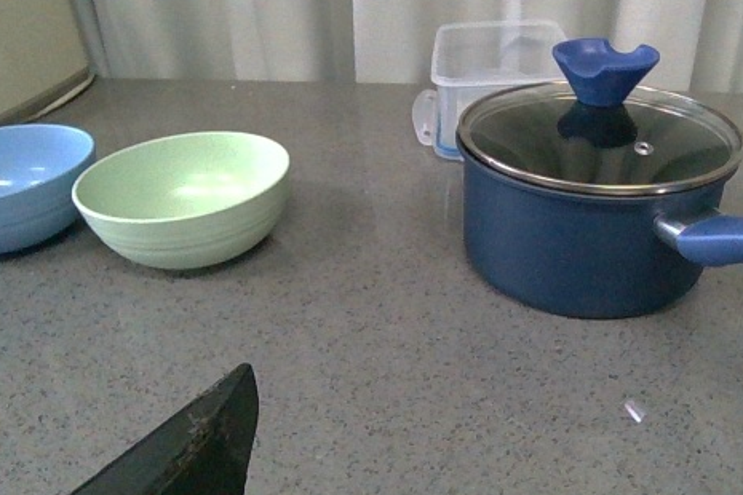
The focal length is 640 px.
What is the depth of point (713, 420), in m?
0.305
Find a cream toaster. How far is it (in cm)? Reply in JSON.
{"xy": [16, 63], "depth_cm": 64.3}
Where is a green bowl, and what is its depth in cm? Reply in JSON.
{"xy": [187, 200], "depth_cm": 47.7}
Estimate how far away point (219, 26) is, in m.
0.754
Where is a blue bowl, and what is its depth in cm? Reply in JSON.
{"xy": [10, 176], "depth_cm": 49.3}
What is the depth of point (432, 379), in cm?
33.1
